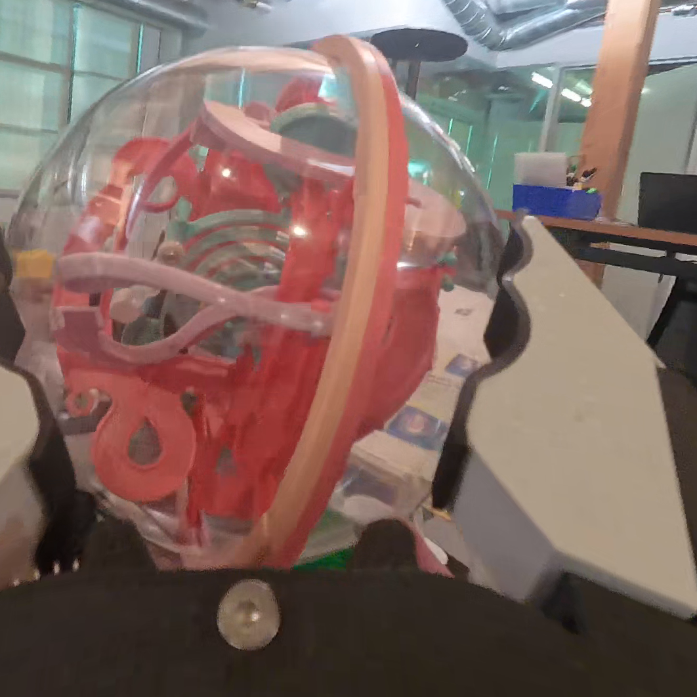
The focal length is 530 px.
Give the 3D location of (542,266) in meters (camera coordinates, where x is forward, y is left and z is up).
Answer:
(0.111, -0.037, 0.018)

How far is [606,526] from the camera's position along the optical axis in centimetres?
7.2

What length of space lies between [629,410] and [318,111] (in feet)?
0.27

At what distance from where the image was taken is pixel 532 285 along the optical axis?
0.11 metres

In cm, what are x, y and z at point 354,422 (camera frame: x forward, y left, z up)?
(10.0, 0.0, -1.2)

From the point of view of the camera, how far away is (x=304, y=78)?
0.12 metres

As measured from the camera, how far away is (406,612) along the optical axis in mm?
57

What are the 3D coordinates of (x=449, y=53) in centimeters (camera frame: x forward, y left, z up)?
(220.6, -43.2, 129.7)

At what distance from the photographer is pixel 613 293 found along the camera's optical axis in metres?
4.25

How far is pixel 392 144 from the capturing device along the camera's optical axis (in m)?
0.10

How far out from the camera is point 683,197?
184.5 cm

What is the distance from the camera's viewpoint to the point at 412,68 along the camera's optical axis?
86.53 inches

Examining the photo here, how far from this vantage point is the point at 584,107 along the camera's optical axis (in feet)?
13.62
